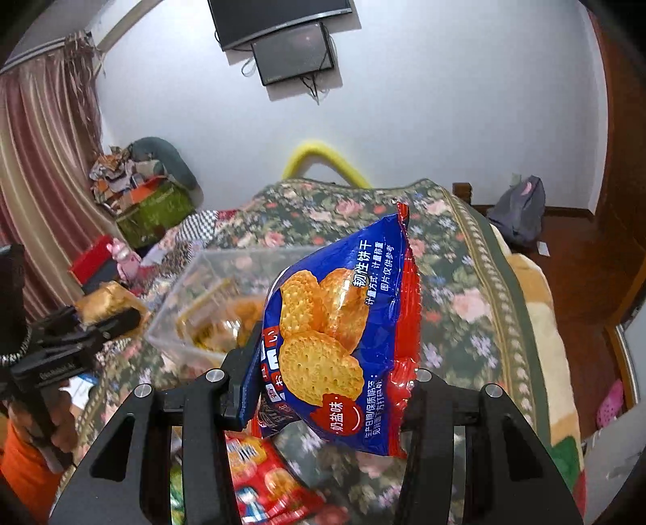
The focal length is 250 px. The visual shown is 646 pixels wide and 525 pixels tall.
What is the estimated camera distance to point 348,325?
7.6 centimetres

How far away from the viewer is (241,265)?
34.4 centimetres

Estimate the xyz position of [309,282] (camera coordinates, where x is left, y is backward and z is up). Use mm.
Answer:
(2, -87, -5)

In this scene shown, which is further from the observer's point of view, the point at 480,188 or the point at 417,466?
the point at 480,188

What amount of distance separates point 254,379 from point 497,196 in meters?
1.718

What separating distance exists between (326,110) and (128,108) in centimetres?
153.5

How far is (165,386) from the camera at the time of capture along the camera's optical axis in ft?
0.890

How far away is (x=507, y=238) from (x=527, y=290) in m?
1.021

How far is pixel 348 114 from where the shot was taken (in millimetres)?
1150

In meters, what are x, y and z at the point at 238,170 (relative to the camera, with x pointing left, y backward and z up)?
(0.503, -1.481, 0.636)

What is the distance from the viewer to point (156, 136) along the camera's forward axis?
53.45 inches

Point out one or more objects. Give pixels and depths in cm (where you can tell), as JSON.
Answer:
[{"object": "clear box", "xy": [194, 282]}, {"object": "red biscuit pack", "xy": [258, 476], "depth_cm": 15.2}]

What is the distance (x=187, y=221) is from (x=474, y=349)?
1126 millimetres

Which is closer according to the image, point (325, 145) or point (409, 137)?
point (409, 137)

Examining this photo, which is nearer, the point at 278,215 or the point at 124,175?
the point at 278,215

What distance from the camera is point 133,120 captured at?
50.31 inches

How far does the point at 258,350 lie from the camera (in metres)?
0.091

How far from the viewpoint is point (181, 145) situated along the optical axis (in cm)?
139.4
